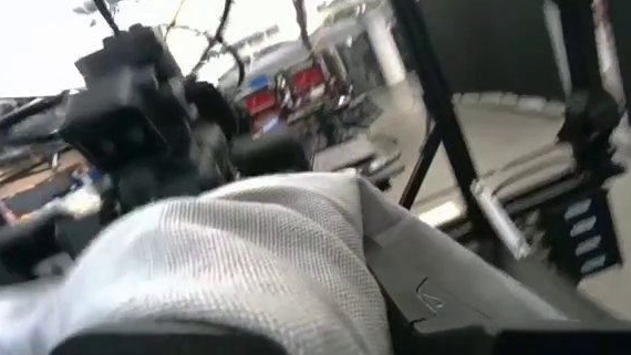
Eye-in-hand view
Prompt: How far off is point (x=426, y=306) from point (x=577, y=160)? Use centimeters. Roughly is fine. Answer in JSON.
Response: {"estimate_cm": 81}

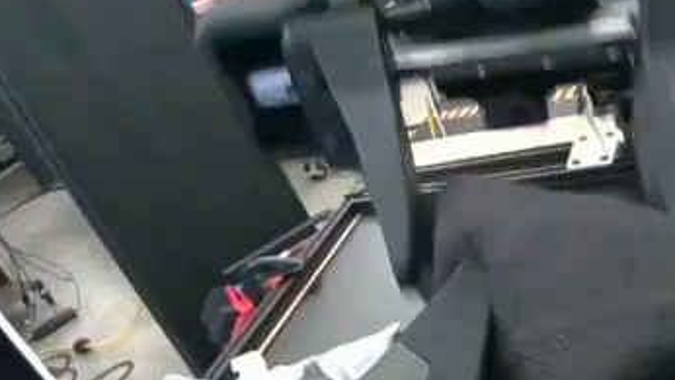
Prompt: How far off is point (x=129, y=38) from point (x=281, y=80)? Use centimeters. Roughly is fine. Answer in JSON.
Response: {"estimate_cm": 165}

